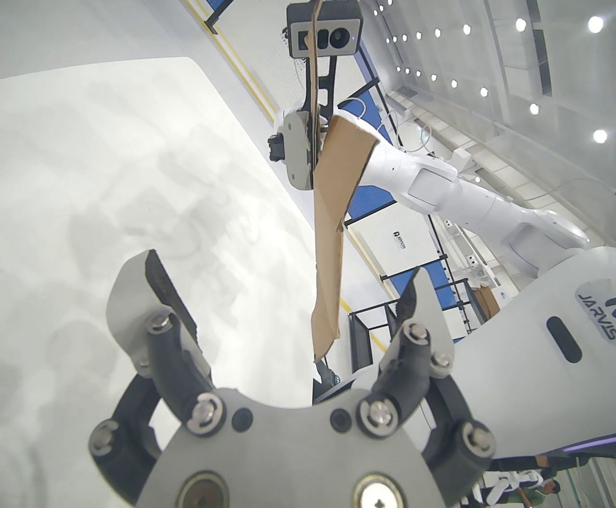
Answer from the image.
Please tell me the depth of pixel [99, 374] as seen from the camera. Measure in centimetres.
18.3 centimetres.
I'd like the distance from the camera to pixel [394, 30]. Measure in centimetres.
496.2 centimetres.
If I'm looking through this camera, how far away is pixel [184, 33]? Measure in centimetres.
175.6 centimetres.
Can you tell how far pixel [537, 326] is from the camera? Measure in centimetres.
32.6 centimetres.
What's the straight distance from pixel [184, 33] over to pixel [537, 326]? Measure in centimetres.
273.2 centimetres.
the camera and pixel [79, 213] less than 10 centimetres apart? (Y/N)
N.
